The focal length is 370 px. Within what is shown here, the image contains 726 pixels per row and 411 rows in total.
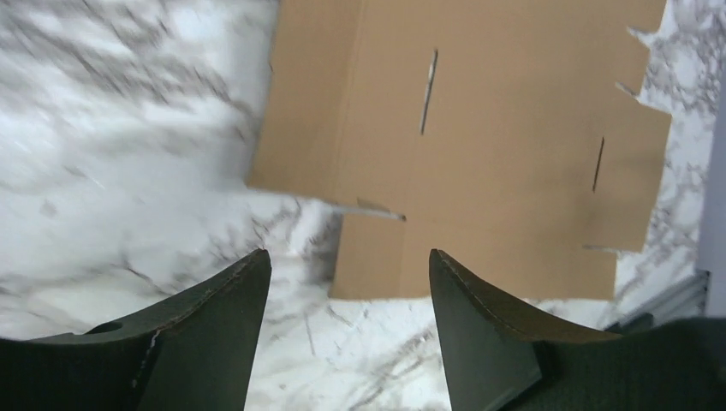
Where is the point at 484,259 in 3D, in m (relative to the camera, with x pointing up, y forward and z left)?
(-0.044, 0.329, -0.105)

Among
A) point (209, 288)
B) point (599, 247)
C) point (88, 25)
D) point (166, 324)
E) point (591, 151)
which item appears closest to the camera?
point (166, 324)

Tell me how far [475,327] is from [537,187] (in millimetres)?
305

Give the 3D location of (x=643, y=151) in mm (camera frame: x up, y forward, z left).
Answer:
(74, 465, -351)

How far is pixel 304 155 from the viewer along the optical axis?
8.78 inches

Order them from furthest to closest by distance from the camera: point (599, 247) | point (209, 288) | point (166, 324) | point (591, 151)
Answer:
point (599, 247) > point (591, 151) > point (209, 288) > point (166, 324)

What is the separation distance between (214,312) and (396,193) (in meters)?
0.186

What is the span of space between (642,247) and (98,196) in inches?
24.09

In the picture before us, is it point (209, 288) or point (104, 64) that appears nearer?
point (209, 288)

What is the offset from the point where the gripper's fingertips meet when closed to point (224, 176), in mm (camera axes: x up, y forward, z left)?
(37, 52, 70)

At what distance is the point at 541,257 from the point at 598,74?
199 millimetres

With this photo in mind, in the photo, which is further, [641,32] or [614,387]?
[641,32]

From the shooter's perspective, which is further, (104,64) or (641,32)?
(641,32)

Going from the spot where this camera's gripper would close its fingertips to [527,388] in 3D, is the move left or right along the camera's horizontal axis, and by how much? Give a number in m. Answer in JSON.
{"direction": "right", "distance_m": 0.034}

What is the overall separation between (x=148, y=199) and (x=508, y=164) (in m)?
0.277

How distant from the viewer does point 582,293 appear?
435mm

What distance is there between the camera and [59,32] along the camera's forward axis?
0.513 ft

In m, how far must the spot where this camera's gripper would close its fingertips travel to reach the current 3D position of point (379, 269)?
0.114

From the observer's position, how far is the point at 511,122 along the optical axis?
0.319 meters

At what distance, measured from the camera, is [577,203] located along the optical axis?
0.399 meters

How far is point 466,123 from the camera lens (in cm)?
29.1

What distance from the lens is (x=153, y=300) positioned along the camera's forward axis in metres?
0.192

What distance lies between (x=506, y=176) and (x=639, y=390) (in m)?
0.305

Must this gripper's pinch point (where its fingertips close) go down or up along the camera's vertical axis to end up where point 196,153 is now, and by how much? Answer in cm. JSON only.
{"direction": "up", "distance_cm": 4.8}

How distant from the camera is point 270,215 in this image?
8.61 inches

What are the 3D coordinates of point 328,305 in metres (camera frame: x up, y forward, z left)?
(-0.065, 0.251, 0.026)

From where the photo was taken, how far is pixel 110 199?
0.175 m
